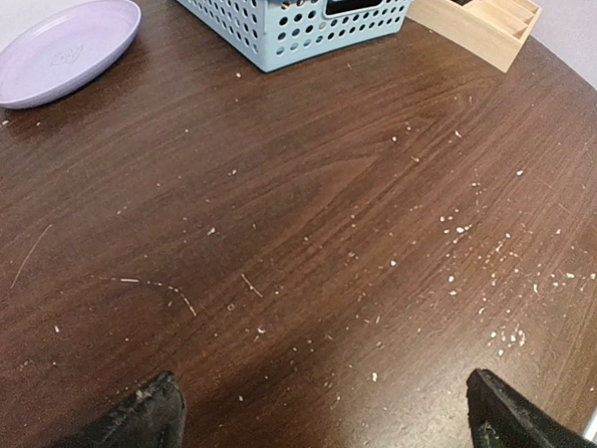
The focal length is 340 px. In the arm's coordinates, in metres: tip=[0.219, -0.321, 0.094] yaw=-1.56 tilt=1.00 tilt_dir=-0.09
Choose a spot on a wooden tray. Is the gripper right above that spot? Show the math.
Wooden tray: at (478, 34)
Spot straight below the gripper: (302, 399)
Gap right in the image ≈ 0.198 m
Gap up in the image ≈ 0.377 m
Image right, in the arm's axes = (cos(yaw), sin(yaw)) = (cos(-1.56), sin(-1.56)) = (0.011, -1.000)
Image up, in the arm's axes = (-sin(yaw), cos(yaw)) = (1.000, 0.011)
Move = gap right × image right + gap up × image up = 0.198 × (0.011, -1.000) + 0.377 × (1.000, 0.011) = (0.379, -0.194) m
New position = tip + move = (0.219, -0.321) + (0.379, -0.194) = (0.598, -0.515) m
Distance to move = √(0.379² + (-0.194)²) = 0.426 m
Lined up (within 0.02 m)? 0.426 ≥ 0.02, so no
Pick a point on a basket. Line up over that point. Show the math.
Basket: at (282, 29)
Spot straight below the gripper: (302, 399)
Gap right in the image ≈ -0.032 m
Gap up in the image ≈ 0.261 m
Image right, in the arm's axes = (cos(yaw), sin(yaw)) = (cos(-1.56), sin(-1.56)) = (0.011, -1.000)
Image up, in the arm's axes = (-sin(yaw), cos(yaw)) = (1.000, 0.011)
Move = gap right × image right + gap up × image up = -0.032 × (0.011, -1.000) + 0.261 × (1.000, 0.011) = (0.261, 0.035) m
New position = tip + move = (0.219, -0.321) + (0.261, 0.035) = (0.480, -0.286) m
Distance to move = √(0.261² + 0.035²) = 0.263 m
Lined up to begin with (within 0.02 m)? 0.263 ≥ 0.02, so no
